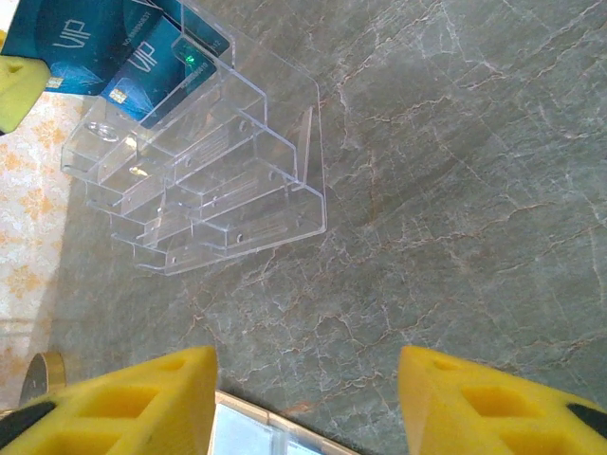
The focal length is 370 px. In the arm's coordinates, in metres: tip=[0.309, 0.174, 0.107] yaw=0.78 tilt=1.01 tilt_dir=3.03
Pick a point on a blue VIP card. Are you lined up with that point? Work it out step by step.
Blue VIP card: pixel (155, 80)
Spot straight below the gripper: (460, 348)
Offset right in the picture ≈ -0.120 m
Offset up in the picture ≈ 0.144 m
Picture right, in the arm's axes = (cos(yaw), sin(yaw)) = (cos(0.78), sin(0.78)) = (0.711, 0.703)
Picture up, in the arm's axes = (-sin(yaw), cos(yaw)) = (-0.703, 0.711)
Move = offset right · picture right + offset up · picture up = -0.120 · (0.711, 0.703) + 0.144 · (-0.703, 0.711) = (-0.187, 0.018) m
New position = tip + move = (0.309, 0.174) + (-0.187, 0.018) = (0.122, 0.192) m
Distance to move = √((-0.187)² + 0.018²) = 0.188 m
Lined up (within 0.02 m)? 0.188 ≥ 0.02, so no
